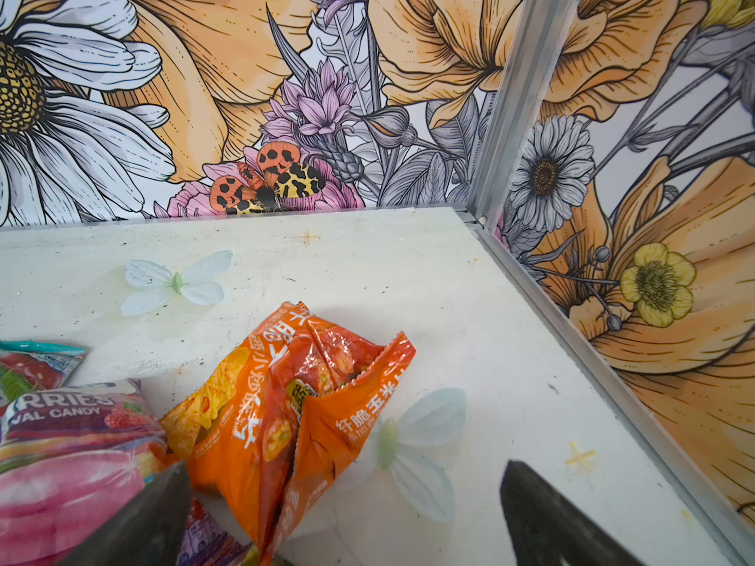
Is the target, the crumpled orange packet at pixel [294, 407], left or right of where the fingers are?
It's left for the crumpled orange packet at pixel [294, 407].

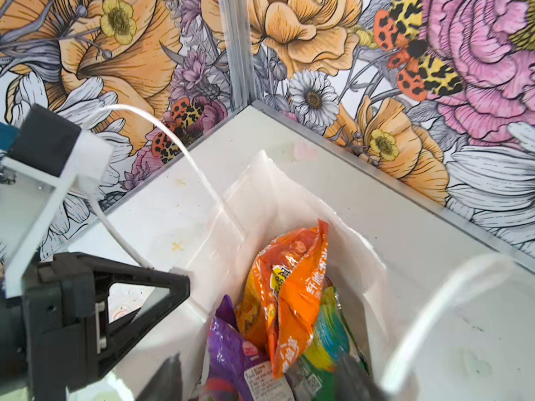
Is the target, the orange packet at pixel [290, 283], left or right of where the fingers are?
It's right for the orange packet at pixel [290, 283].

